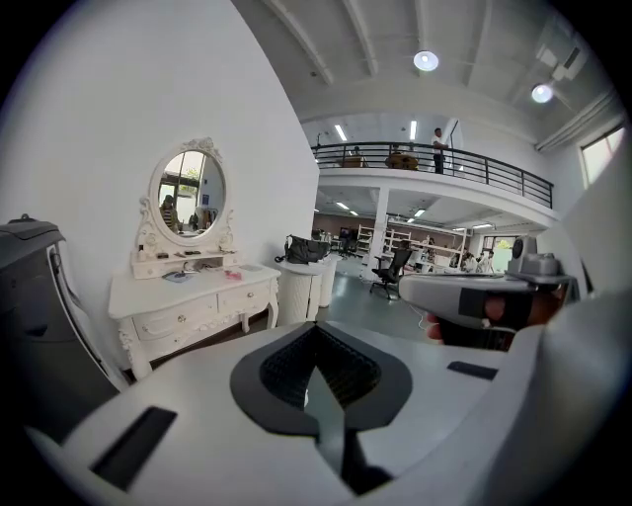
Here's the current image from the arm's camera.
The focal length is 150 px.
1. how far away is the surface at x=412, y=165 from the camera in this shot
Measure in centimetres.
325
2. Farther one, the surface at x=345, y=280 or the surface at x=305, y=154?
surface at x=345, y=280
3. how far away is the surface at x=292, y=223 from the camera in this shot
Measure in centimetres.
182
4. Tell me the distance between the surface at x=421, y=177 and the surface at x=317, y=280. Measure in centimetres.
350
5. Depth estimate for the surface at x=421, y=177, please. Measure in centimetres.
282
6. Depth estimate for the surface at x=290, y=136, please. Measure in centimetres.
142
